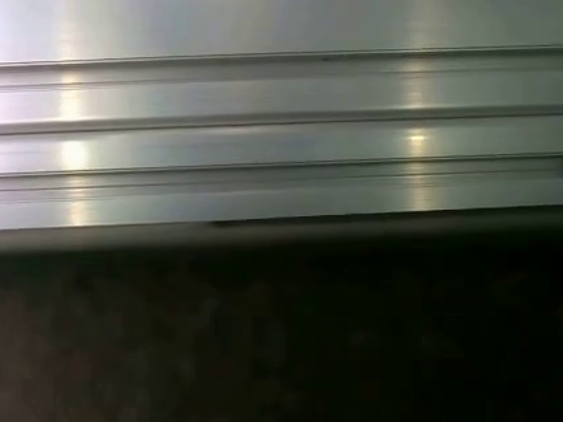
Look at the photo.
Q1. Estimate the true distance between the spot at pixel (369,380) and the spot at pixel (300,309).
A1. Close to 0.032 meters.

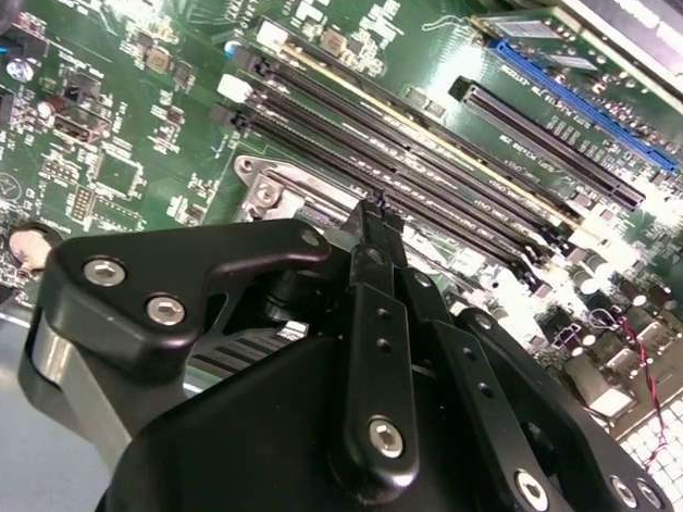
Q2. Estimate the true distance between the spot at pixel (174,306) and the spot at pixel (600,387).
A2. Close to 0.208 meters.

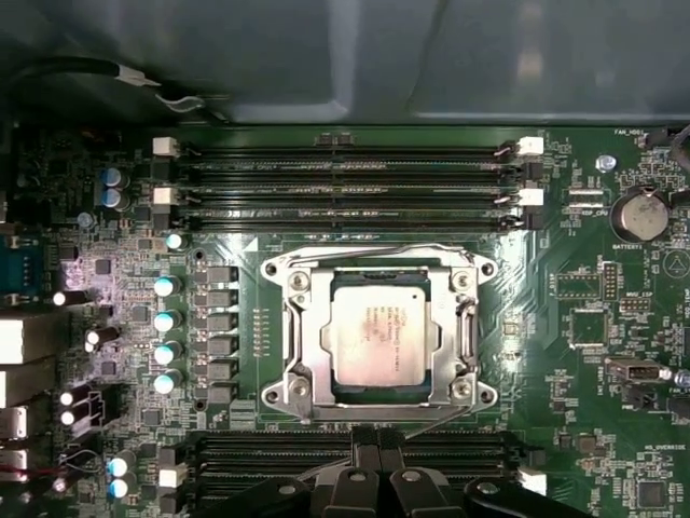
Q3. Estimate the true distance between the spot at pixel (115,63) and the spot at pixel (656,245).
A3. Close to 0.226 meters.

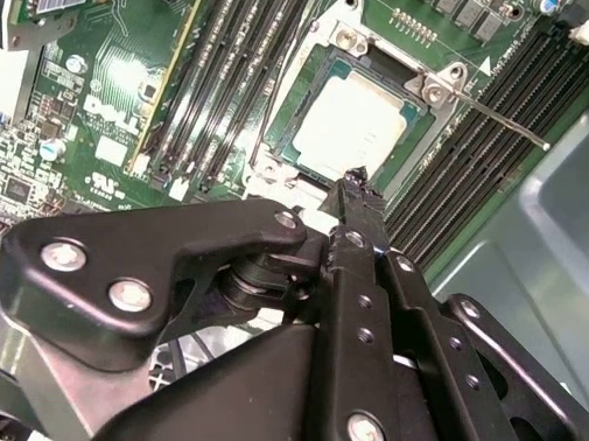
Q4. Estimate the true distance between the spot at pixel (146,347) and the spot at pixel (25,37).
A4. Close to 0.130 meters.

